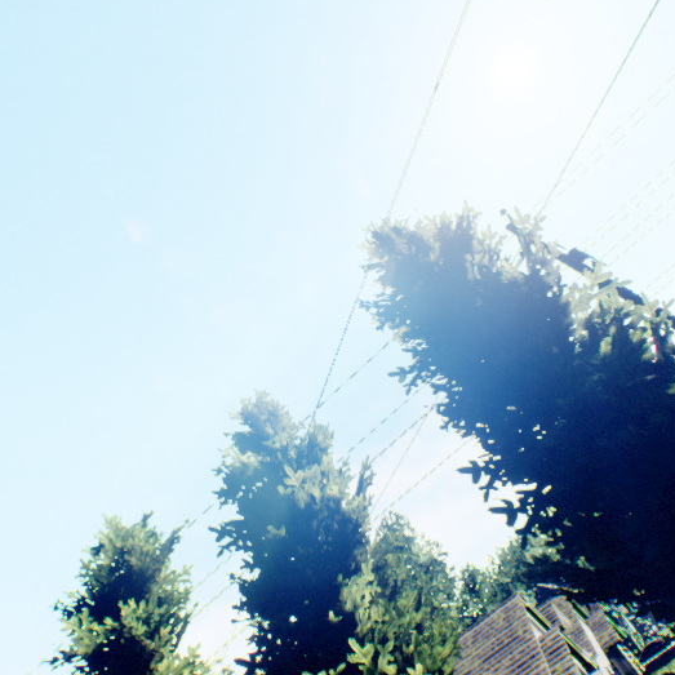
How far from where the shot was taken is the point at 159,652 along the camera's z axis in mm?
9827

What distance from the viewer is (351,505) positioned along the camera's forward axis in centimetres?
826

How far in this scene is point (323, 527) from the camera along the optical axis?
7881 millimetres

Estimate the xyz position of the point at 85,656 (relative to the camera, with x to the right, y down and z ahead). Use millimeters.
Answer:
(-5449, 6863, 9053)

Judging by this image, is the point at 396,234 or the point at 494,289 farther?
the point at 396,234

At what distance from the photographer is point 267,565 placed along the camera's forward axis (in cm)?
756

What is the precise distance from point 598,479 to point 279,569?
5.49m

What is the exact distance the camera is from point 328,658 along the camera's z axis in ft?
22.9

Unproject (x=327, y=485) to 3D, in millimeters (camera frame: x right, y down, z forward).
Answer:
(-215, 2960, 8421)

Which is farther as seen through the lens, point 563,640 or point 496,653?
point 496,653

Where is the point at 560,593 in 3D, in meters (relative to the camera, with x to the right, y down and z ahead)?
(3.02, 3.45, 5.80)

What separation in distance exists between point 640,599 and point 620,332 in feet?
11.0

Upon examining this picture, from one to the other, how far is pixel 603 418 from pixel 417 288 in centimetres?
323

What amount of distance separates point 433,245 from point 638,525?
603 centimetres

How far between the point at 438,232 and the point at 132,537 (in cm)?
1144

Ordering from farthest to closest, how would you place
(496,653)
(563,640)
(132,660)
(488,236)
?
(496,653) > (563,640) > (132,660) > (488,236)

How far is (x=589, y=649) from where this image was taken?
105ft

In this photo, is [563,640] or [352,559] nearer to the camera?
[352,559]

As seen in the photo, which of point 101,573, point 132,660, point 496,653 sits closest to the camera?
point 132,660

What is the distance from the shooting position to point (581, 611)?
126 feet

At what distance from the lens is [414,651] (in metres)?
6.62

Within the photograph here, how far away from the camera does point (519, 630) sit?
81.7 feet

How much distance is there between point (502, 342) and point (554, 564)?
330cm
